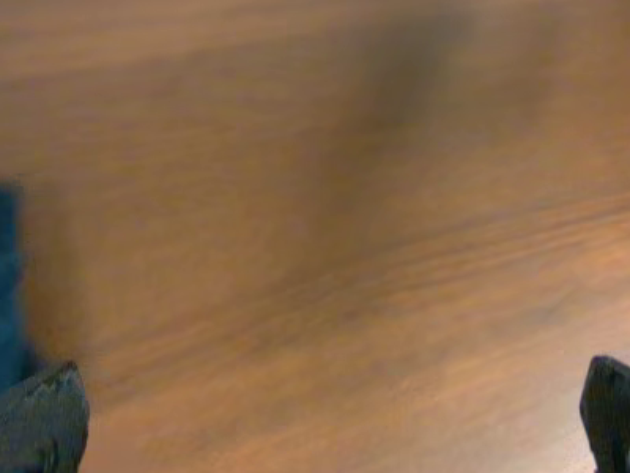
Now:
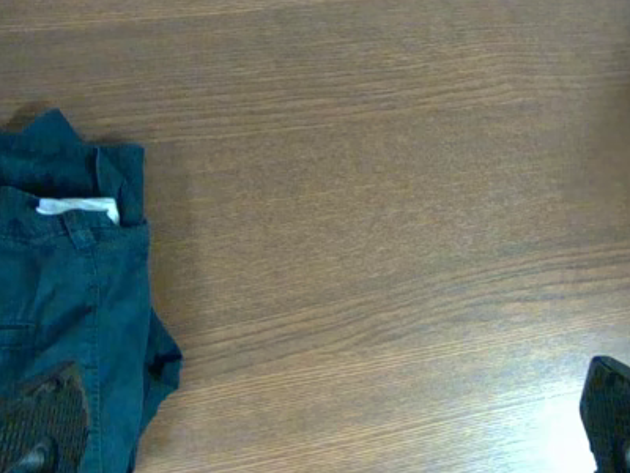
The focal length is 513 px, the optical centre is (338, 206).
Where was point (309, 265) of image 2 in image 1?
[197, 279]
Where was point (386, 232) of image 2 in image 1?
[271, 239]
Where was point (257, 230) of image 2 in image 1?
[141, 253]
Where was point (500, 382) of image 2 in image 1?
[401, 366]
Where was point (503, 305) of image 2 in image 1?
[392, 292]
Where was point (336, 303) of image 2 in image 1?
[228, 312]
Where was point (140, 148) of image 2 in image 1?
[18, 186]
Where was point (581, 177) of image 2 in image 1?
[446, 171]
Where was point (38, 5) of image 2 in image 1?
out of view
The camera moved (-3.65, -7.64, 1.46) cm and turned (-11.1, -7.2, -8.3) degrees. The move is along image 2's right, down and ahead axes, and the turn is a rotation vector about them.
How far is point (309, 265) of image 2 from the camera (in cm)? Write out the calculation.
Same point in image 1: (197, 279)
Lens distortion: small
Without the rotation = (197, 279) rotated by (11.1, 7.2, 8.3) degrees = (263, 163)
Shift in y = 163 - 265 = -102 px
Pixels from centre = 163 - 206 = -43 px
Depth = (focal length · move down - pixels from centre · move ahead) / shift = (513 · (-7.64) - (-43) · 1.46) / (-102) = (-3919.32 - (-62.78)) / (-102) = -3856.54 / (-102) = 37.8 cm
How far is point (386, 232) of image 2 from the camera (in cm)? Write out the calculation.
Same point in image 1: (271, 239)
Lens distortion: small
Without the rotation = (271, 239) rotated by (11.1, 7.2, 8.3) degrees = (339, 134)
Shift in y = 134 - 232 = -98 px
Pixels from centre = 134 - 206 = -72 px
Depth = (focal length · move down - pixels from centre · move ahead) / shift = (513 · (-7.64) - (-72) · 1.46) / (-98) = (-3919.32 - (-105.12)) / (-98) = -3814.2 / (-98) = 38.9 cm
